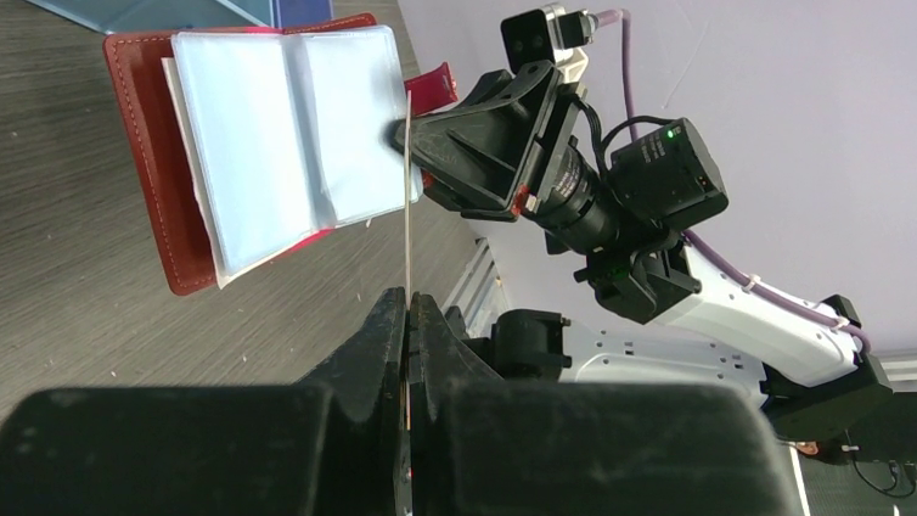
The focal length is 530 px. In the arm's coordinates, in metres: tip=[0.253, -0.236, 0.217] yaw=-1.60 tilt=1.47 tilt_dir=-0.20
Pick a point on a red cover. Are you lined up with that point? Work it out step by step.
Red cover: pixel (135, 49)
Going straight down, the gripper lands at: (17, 380)
Gap right in the image: about -0.053 m (measured in the arm's xy plane; from this camera angle, the point appears right of the landing spot)
Gap up in the image: about 0.095 m
Image right, in the arm's axes = (cos(yaw), sin(yaw)) = (cos(-1.60), sin(-1.60)) = (-0.029, -1.000)
Image up, in the arm's axes = (-sin(yaw), cos(yaw)) = (1.000, -0.029)
Move = gap right * image right + gap up * image up = -0.053 * (-0.029, -1.000) + 0.095 * (1.000, -0.029) = (0.097, 0.050) m
Target = tip + move = (0.253, -0.236) + (0.097, 0.050) = (0.350, -0.186) m
Length of the move = sqrt(0.097^2 + 0.050^2) = 0.109 m
Lined up (within 0.02 m)? 0.109 >= 0.02, so no
